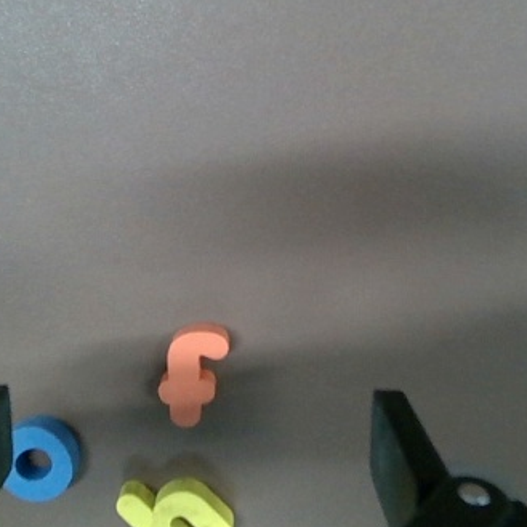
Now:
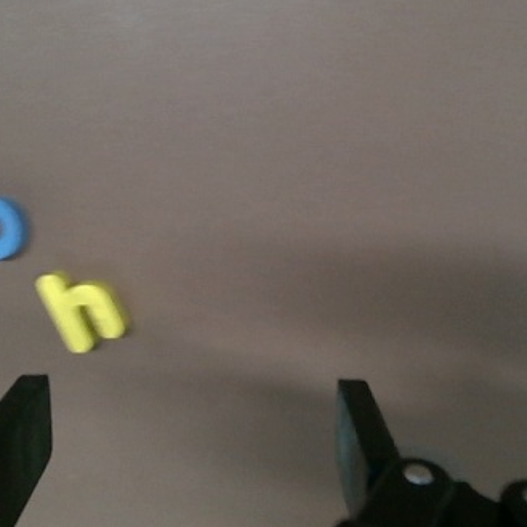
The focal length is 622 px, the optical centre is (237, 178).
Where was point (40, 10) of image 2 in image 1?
[11, 185]
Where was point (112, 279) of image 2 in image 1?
[198, 471]
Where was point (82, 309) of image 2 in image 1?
[180, 521]
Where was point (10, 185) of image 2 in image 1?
[40, 401]
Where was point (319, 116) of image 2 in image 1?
[390, 211]
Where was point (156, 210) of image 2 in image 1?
[228, 377]
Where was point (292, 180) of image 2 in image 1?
[380, 293]
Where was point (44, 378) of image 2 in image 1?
on the gripper
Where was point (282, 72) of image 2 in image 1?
[331, 174]
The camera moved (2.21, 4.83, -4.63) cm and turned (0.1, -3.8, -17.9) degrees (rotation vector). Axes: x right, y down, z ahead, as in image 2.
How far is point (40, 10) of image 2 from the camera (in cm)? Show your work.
In image 1: (11, 185)
Lens distortion: small
Without the rotation = (11, 185) rotated by (-0.1, 3.8, 17.9) degrees = (64, 124)
Parallax in y = 124 − 10 = 114 px
Pixels from centre = 124 − 178 = -54 px
Depth = (focal length × move down − pixels from centre × move ahead) / parallax = (622 × 4.83 − (-54) × (-4.63)) / 114 = (3004.26 − 250.02) / 114 = 2754.24 / 114 = 24.2 cm
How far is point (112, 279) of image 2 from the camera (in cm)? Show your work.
In image 1: (198, 471)
Lens distortion: small
Without the rotation = (198, 471) rotated by (-0.1, 3.8, 17.9) degrees = (151, 451)
Parallax in y = 451 − 279 = 172 px
Pixels from centre = 451 − 178 = 273 px
Depth = (focal length × move down − pixels from centre × move ahead) / parallax = (622 × 4.83 − 273 × (-4.63)) / 172 = (3004.26 − (-1263.99)) / 172 = 4268.25 / 172 = 24.8 cm
